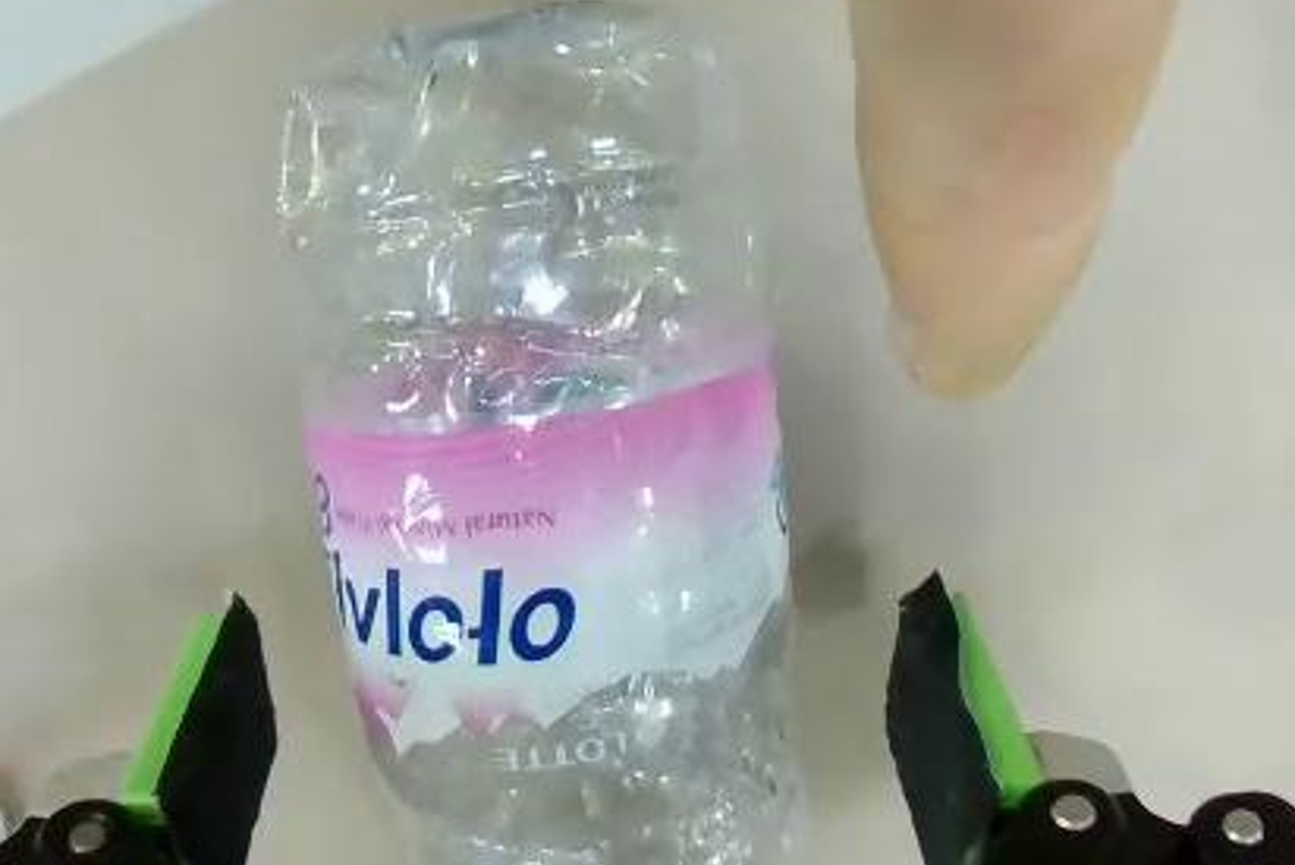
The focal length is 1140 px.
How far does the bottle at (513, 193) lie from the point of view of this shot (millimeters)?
100 mm
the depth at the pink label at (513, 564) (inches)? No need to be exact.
4 in
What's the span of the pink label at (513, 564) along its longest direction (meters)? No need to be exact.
0.05 m
